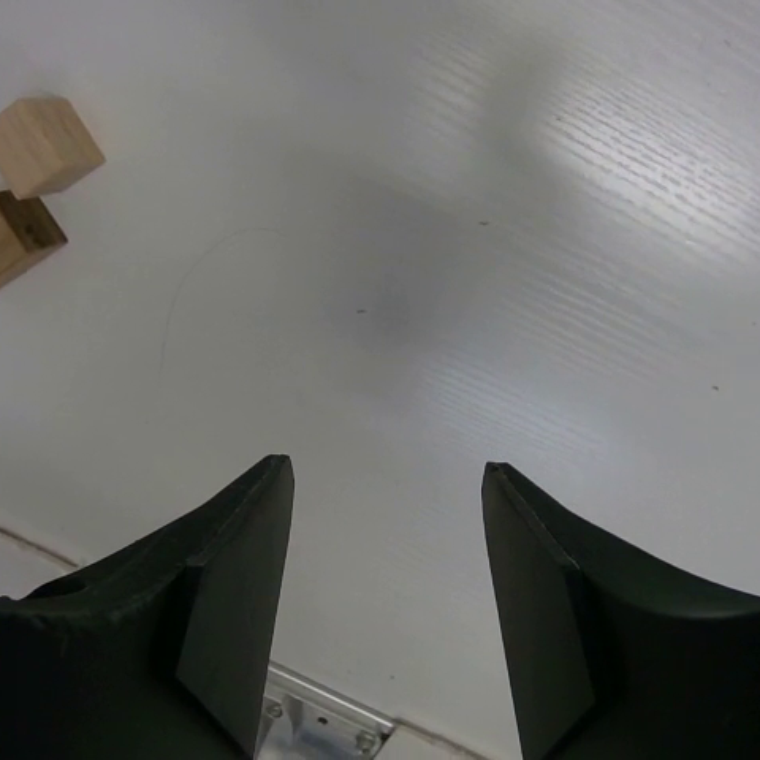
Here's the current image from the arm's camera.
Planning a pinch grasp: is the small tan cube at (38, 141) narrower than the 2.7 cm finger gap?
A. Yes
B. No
B.
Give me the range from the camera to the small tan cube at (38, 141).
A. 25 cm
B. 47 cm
A.
